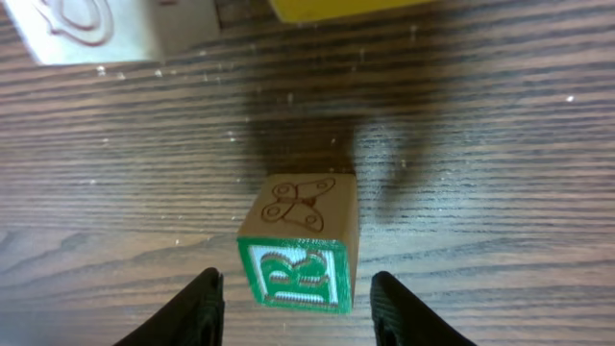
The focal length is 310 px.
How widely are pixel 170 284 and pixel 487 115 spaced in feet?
0.511

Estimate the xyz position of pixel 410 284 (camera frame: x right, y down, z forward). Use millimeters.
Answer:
(42, 44, 122)

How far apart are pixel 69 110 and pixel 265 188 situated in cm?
7.7

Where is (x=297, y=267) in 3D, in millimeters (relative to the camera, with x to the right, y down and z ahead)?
(-2, 26, 84)

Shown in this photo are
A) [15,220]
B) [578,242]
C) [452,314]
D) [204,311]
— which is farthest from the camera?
[15,220]

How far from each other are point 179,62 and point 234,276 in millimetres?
94

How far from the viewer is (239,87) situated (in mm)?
92

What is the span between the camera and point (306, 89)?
89mm

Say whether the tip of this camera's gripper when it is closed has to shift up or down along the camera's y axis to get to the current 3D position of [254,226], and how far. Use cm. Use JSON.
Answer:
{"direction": "up", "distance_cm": 2.0}

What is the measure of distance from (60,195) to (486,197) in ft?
0.554

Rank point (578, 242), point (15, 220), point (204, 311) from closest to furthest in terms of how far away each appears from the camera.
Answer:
point (204, 311) < point (578, 242) < point (15, 220)

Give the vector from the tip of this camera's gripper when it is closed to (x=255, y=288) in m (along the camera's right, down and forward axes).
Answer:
(-0.014, 0.000, -0.003)

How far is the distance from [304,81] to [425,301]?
3.91 inches

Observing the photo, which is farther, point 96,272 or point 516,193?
point 96,272

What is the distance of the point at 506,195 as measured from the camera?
0.093 meters

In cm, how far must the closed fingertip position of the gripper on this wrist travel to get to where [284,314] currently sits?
6.6

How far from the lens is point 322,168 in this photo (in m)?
0.102

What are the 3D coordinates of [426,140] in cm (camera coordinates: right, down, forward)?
(3.5, -0.9, 8.9)

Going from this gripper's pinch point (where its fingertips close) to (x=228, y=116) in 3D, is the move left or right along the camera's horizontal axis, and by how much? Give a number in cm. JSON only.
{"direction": "left", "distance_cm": 2.4}

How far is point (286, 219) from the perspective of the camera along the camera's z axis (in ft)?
0.284

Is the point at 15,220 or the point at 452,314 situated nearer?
the point at 452,314

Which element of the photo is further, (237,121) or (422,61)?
(237,121)

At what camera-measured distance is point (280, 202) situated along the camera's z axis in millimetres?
93

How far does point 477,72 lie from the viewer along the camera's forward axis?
0.077m

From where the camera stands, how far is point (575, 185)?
87 millimetres

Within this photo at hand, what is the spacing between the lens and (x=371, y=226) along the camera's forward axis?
11.0 cm

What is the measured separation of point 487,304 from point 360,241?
0.056 metres
